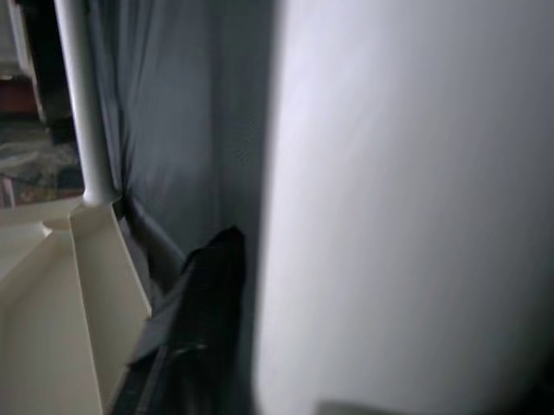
camera to the spot at (355, 217) distance pls
[millimetres] -> 78
please estimate depth for the white leg at (407, 208)
[millimetres] -> 71
How far away does the spot at (420, 366) sit from the point where this was shot (millimetres)? -> 75
The spot at (442, 91): less than 40 millimetres from camera? -> no
Depth of the spot at (336, 81) from the viewer (millimetres)? -> 80
What's the depth to the spot at (471, 42) (millimetres)? -> 63
